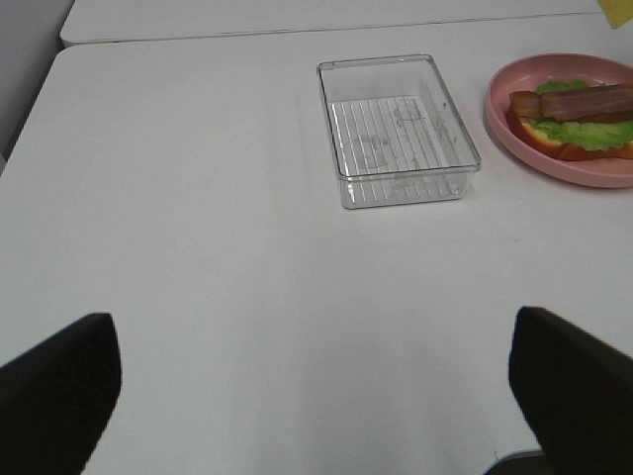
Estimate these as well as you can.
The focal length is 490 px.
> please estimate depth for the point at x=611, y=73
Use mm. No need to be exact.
Approx. 579 millimeters.
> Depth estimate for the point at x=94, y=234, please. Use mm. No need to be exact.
Approx. 460 millimeters.
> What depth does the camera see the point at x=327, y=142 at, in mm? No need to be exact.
Approx. 544 millimeters.
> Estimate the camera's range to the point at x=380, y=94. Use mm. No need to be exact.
Approx. 596 millimeters.
